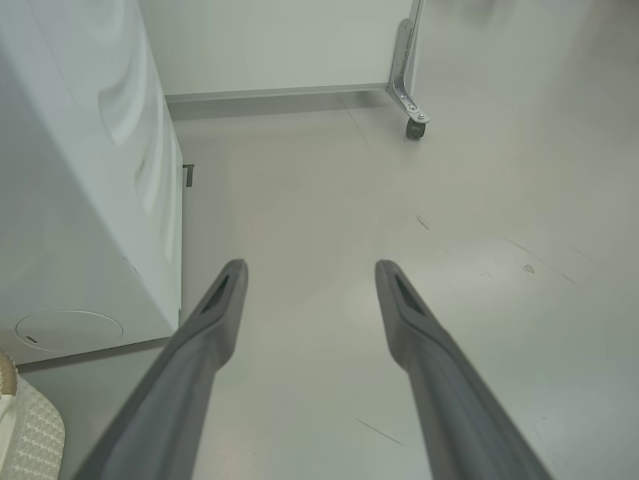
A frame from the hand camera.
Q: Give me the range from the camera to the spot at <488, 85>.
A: About 1.050 meters
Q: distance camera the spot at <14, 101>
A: About 0.163 meters
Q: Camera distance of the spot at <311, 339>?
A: About 0.444 meters
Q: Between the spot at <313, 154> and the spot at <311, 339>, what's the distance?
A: About 0.434 meters
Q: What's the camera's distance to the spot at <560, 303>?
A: About 0.523 meters
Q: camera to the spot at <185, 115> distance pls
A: About 0.800 meters
